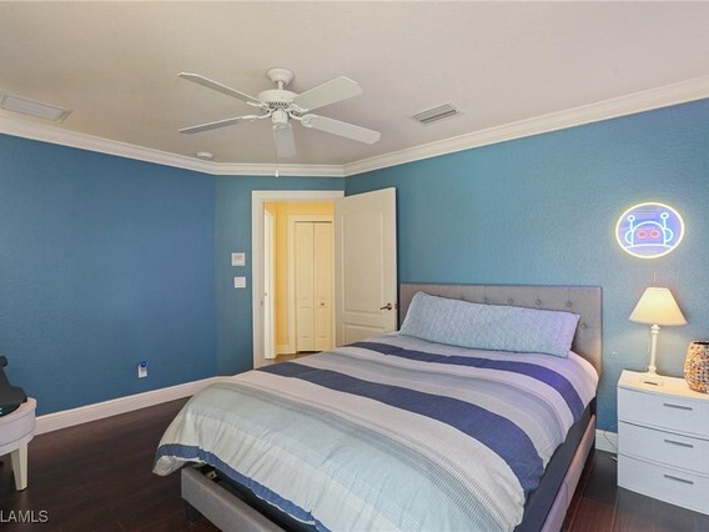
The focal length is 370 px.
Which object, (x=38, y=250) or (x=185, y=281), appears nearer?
(x=38, y=250)

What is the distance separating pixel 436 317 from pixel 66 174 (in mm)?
3383

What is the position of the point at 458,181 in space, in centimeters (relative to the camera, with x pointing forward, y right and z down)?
(343, 98, -79)

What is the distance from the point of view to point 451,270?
350 centimetres

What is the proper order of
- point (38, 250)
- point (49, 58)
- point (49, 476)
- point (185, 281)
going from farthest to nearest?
point (185, 281)
point (38, 250)
point (49, 476)
point (49, 58)

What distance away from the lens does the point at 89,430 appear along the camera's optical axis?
122 inches

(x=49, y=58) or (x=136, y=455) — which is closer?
(x=49, y=58)

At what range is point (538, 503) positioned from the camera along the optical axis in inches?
57.7

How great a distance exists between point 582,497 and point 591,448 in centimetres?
58

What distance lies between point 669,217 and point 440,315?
1.69 m

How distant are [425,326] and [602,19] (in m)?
2.24

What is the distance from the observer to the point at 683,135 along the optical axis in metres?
2.37

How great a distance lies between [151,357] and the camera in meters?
3.71

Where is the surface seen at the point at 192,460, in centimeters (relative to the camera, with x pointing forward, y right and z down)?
(180, -78, 94)

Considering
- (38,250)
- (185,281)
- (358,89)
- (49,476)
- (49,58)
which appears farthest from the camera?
(185,281)

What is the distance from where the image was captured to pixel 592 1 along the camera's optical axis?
1614 millimetres

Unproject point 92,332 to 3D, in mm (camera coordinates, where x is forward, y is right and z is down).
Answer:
(3339, -2329, 595)

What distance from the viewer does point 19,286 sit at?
9.75 ft

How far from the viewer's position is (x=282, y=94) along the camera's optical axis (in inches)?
78.8

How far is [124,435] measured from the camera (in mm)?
3008

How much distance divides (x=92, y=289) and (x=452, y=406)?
3307 mm

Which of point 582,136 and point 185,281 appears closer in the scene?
point 582,136

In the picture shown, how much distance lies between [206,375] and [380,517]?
3.50 meters
